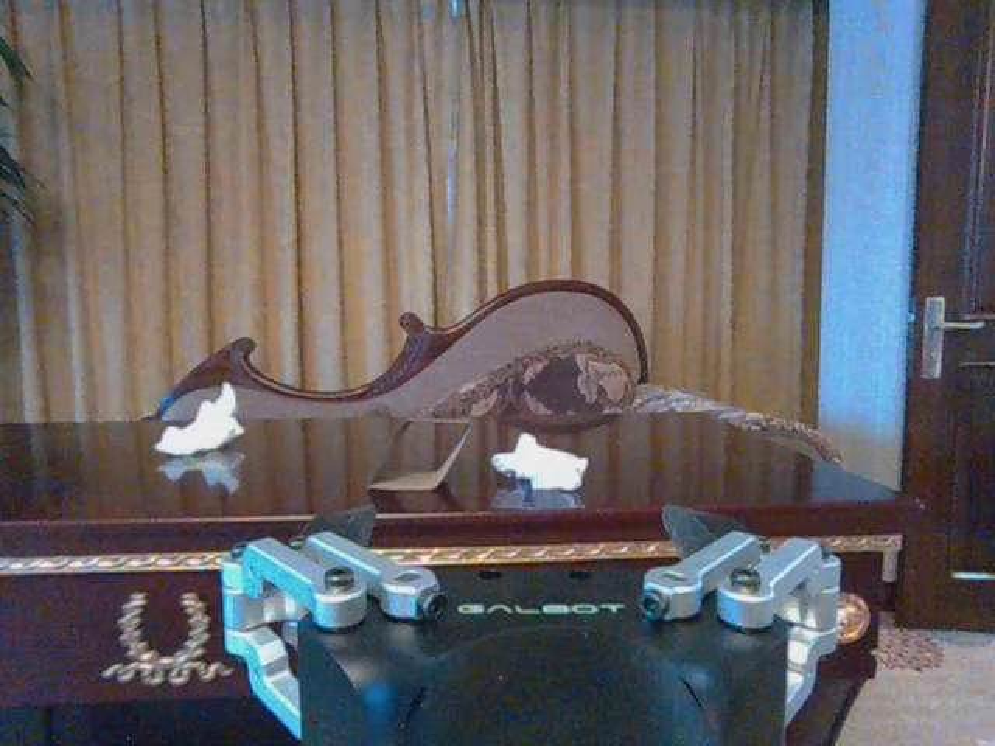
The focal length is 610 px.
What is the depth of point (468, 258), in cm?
253.9
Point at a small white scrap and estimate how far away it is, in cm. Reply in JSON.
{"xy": [544, 467], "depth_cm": 53.2}
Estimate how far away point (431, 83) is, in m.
2.496
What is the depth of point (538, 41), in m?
2.542
